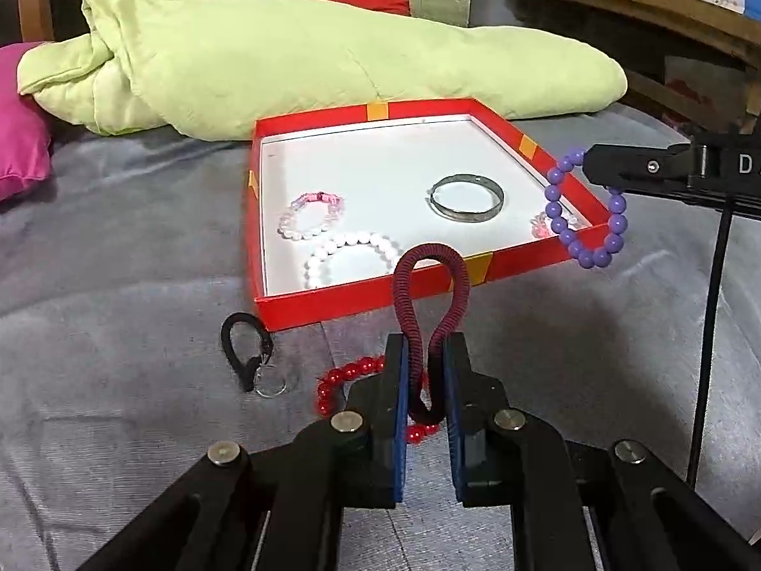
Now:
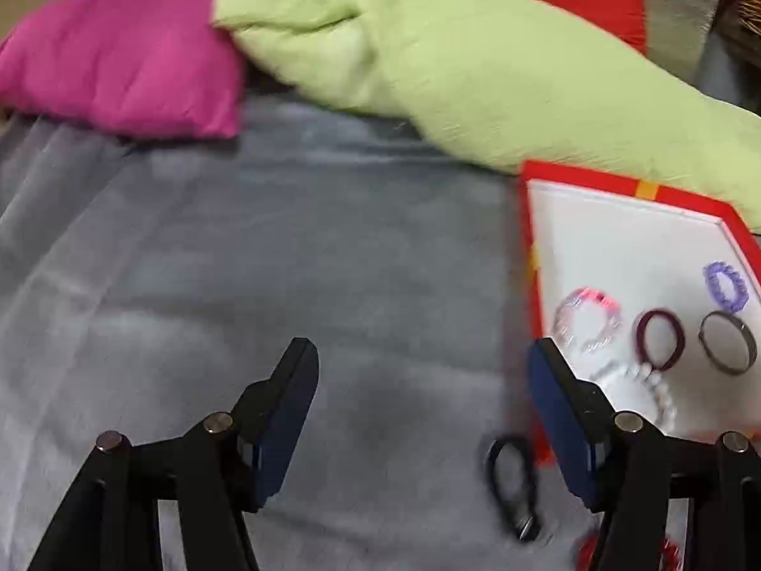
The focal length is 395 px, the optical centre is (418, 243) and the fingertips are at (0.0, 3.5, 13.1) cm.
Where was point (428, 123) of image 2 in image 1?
[174, 118]
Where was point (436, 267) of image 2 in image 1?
[186, 217]
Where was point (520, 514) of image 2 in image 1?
[259, 373]
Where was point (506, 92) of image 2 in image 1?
[233, 74]
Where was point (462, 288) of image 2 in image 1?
[206, 224]
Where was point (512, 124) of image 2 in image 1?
[239, 97]
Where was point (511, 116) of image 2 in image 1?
[236, 89]
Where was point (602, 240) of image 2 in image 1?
[331, 159]
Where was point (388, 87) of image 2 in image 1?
[141, 100]
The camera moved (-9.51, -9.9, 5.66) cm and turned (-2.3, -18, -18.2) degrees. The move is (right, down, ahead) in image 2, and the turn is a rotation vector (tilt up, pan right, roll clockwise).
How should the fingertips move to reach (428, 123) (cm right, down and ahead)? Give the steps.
In image 1: (174, 118)
Lens distortion: too large to triangulate
Depth ~ 34.2 cm
Right of the camera ~ 0.9 cm
Down from the camera ~ -10.7 cm
From the fingertips = (right, down, depth) - fingertips = (0.9, -10.7, 34.2) - (0.0, 3.5, 13.1) = (0.9, -14.2, 21.1) cm
Would closing now pinch that exact spot? no
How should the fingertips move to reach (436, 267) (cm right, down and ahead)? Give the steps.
In image 1: (186, 217)
Lens distortion: too large to triangulate
Depth ~ 29.1 cm
Right of the camera = (x - centre x) * depth / focal length = (436 - 418) * 29.1 / 395 = 1.3 cm
Down from the camera = (y - centre y) * depth / focal length = (267 - 243) * 29.1 / 395 = 1.8 cm
From the fingertips = (right, down, depth) - fingertips = (1.3, 1.8, 29.1) - (0.0, 3.5, 13.1) = (1.3, -1.7, 16.0) cm
Would closing now pinch that exact spot? no
